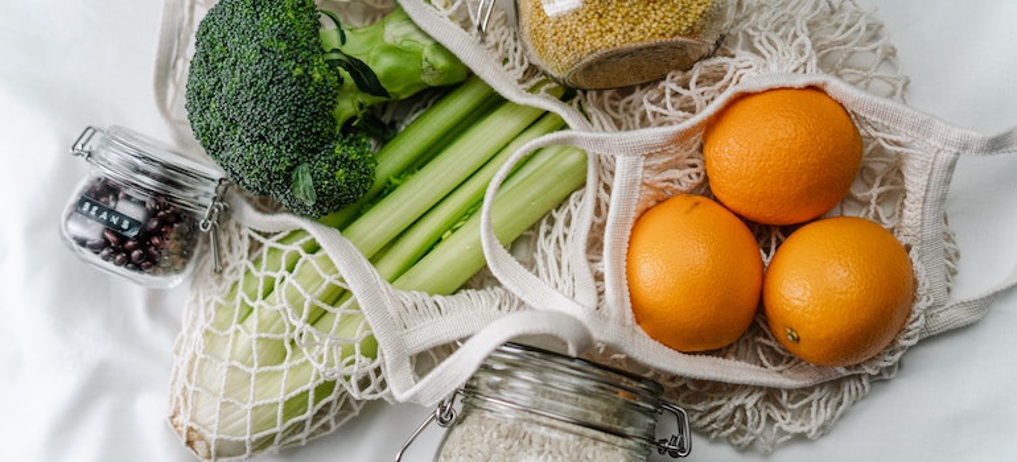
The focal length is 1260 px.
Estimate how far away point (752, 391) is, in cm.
66.4
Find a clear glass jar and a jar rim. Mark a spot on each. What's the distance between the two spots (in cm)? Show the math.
Clear glass jar: at (140, 207), depth ≈ 65.7 cm
Jar rim: at (587, 370), depth ≈ 60.4 cm
Difference across the image ≈ 24.3 cm
Depth difference = 65.7 - 60.4 = 5.3 cm
Straight-line distance = √(difference across the image² + depth difference²) = √(24.3² + 5.3²) = 24.9 cm
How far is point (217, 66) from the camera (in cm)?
64.0
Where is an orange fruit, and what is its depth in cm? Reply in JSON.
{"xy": [692, 273], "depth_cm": 60.8}
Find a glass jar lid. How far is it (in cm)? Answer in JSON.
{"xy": [577, 394], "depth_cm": 60.9}
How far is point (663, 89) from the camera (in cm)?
66.4
